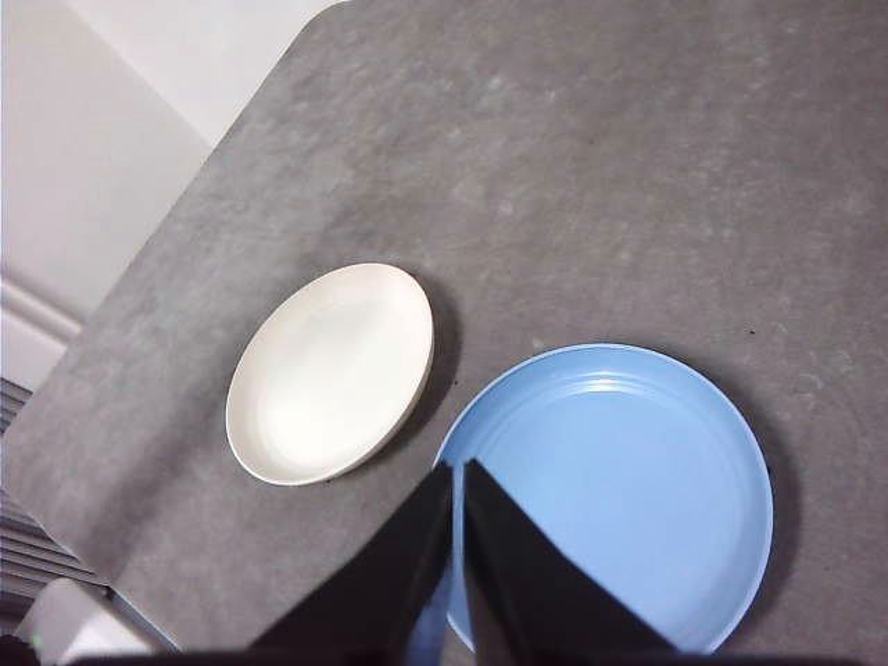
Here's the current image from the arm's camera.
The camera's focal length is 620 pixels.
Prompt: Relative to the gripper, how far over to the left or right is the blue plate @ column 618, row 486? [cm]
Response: right: 10 cm

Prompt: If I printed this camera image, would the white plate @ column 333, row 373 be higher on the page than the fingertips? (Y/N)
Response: Y

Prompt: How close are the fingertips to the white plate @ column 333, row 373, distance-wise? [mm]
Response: ~417 mm

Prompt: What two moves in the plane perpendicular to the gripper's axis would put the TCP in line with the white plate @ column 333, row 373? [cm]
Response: left: 10 cm and down: 15 cm

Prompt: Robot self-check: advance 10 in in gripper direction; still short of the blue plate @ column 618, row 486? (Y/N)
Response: N

